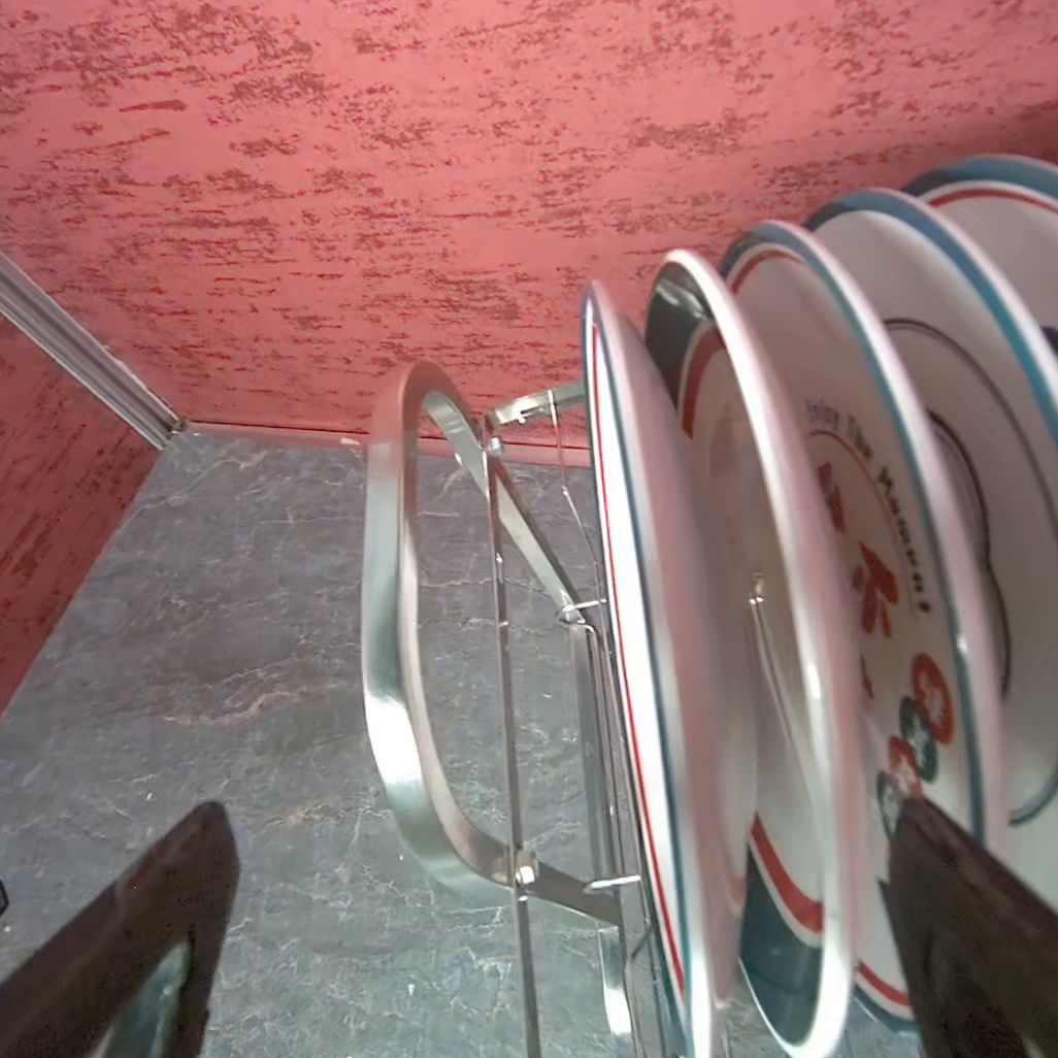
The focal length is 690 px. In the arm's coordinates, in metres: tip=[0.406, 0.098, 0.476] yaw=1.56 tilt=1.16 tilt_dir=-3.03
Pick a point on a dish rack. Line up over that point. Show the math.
Dish rack: pixel (482, 866)
Spot straight below the gripper: (752, 1018)
Offset right in the image ≈ -0.051 m
Offset up in the image ≈ 0.018 m
Image right, in the arm's axes = (cos(yaw), sin(yaw)) = (cos(1.56), sin(1.56)) = (0.011, 1.000)
Image up, in the arm's axes = (-sin(yaw), cos(yaw)) = (-1.000, 0.011)
Move = offset right × image right + offset up × image up = -0.051 × (0.011, 1.000) + 0.018 × (-1.000, 0.011) = (-0.019, -0.051) m
New position = tip + move = (0.406, 0.098) + (-0.019, -0.051) = (0.387, 0.047) m
Distance to move = √((-0.019)² + (-0.051)²) = 0.054 m
Lined up to begin with (within 0.02 m)? 0.054 ≥ 0.02, so no
